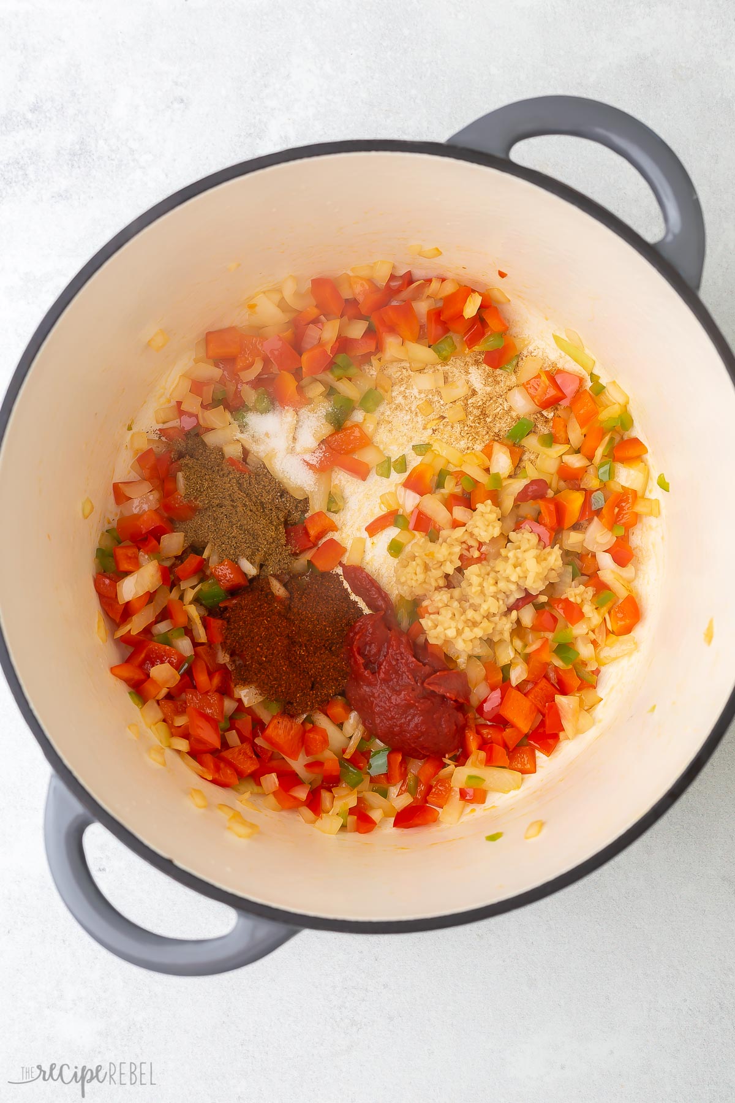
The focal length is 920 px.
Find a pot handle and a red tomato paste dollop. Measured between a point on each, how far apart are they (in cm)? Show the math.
Pot handle: pixel (128, 932), depth ~ 29.5 cm
Red tomato paste dollop: pixel (400, 681), depth ~ 34.3 cm
Gap in the image plane ~ 11.5 cm
Depth gap = 34.3 - 29.5 = 4.8 cm
Distance = sqrt(gap in the image plane**2 + depth gap**2) = sqrt(11.5**2 + 4.8**2) = 12.5 cm
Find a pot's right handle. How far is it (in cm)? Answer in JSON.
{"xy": [616, 140], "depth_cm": 28.7}
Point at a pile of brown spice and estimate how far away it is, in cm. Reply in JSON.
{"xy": [292, 639], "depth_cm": 35.3}
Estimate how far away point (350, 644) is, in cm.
35.6
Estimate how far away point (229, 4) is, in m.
0.377
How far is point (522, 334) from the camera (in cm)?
37.8
